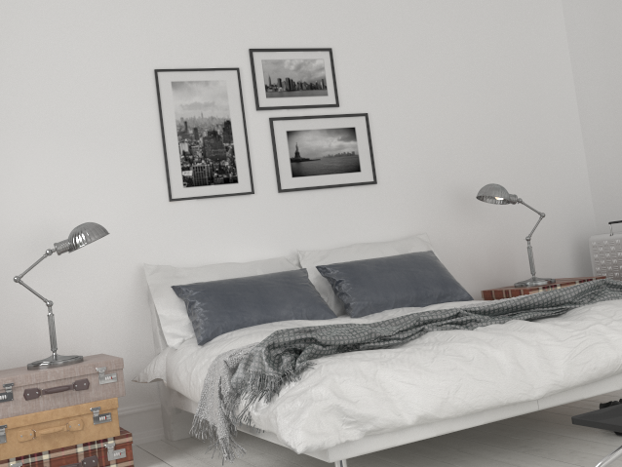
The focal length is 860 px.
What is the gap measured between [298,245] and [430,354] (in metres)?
2.33

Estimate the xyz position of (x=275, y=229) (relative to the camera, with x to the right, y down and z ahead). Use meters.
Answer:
(-0.22, -0.03, 5.49)

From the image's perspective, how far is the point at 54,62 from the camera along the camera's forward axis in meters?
5.00

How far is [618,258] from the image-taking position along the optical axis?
6.01 meters

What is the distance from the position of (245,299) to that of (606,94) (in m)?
3.33

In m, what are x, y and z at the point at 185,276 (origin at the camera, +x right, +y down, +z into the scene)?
(-0.71, 0.24, 4.97)

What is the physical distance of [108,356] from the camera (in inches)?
179

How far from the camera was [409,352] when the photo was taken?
3.34 meters

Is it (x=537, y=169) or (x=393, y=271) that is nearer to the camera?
(x=393, y=271)

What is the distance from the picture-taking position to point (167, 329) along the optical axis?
4.71 metres

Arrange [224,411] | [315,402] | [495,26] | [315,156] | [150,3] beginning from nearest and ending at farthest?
[315,402] < [224,411] < [150,3] < [315,156] < [495,26]

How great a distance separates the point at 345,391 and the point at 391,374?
7.8 inches

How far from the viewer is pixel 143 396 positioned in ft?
16.7

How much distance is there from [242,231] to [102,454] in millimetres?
1667

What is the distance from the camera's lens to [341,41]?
5801 mm

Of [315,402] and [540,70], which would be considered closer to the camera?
[315,402]

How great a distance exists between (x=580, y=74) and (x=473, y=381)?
4049 millimetres

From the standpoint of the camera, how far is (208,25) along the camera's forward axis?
17.8ft

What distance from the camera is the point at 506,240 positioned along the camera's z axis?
6.23m

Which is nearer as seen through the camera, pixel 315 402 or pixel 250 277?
pixel 315 402

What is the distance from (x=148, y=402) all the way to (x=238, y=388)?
1.76m

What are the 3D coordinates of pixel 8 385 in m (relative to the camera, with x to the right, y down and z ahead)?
(-1.40, 0.70, 4.10)

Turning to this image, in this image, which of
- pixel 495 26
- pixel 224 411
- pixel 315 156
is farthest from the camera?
pixel 495 26
